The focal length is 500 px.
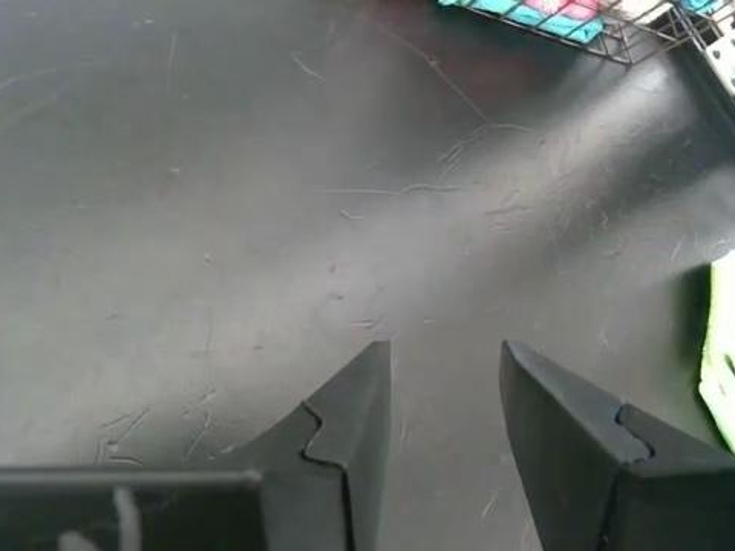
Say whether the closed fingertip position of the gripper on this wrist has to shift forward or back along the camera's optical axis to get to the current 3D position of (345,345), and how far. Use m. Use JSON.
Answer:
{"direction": "forward", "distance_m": 0.109}

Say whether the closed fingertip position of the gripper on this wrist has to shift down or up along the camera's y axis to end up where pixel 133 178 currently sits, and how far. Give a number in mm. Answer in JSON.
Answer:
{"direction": "up", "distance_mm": 59}

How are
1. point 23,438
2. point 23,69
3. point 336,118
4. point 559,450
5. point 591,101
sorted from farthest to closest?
point 591,101, point 336,118, point 23,69, point 23,438, point 559,450

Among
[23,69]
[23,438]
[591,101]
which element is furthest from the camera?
[591,101]

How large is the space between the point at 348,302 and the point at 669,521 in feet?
0.59

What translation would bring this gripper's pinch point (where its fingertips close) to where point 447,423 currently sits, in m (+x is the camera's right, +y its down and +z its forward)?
(0.019, 0.048, 0.116)

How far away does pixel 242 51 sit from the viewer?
0.24 metres

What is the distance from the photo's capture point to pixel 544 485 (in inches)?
3.14

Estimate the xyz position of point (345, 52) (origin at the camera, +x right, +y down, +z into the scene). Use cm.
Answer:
(-1.2, -12.2, 27.2)

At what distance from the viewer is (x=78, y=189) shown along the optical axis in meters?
0.20

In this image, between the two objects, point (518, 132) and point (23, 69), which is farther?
point (518, 132)

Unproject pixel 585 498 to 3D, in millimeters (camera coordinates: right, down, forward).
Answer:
(30, 31, 65)

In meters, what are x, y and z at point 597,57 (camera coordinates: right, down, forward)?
(0.183, -0.173, 0.379)

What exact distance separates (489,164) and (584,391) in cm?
23.2

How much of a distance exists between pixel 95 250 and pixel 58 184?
0.095 ft

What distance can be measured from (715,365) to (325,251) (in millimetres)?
254

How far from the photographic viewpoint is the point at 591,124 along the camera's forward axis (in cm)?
34.6

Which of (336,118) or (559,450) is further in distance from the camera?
(336,118)

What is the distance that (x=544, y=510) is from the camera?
0.263 feet

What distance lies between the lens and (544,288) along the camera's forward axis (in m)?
0.28

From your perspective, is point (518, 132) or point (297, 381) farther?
point (518, 132)

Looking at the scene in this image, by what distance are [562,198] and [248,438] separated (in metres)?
0.23

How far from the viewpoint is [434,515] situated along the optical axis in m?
0.21

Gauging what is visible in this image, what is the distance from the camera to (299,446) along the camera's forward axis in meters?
0.06

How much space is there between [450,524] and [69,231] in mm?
191

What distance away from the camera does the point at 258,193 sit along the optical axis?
22.4 centimetres

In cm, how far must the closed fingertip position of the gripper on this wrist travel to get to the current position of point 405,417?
11.7
